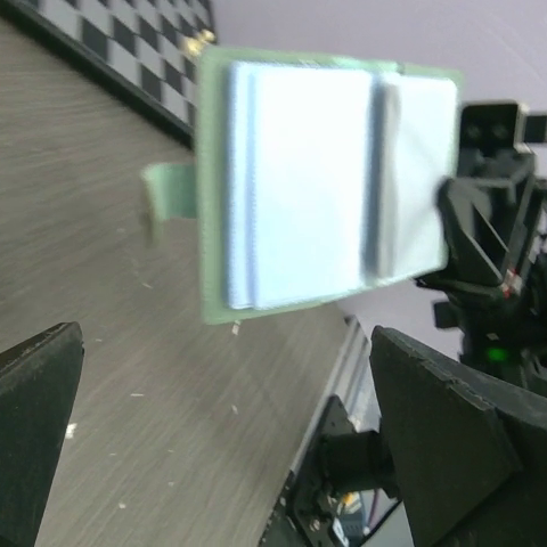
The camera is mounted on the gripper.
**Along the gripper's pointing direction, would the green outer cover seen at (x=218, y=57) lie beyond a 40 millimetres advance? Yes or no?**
Yes

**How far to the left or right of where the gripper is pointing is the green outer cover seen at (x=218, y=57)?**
Left: 2 millimetres

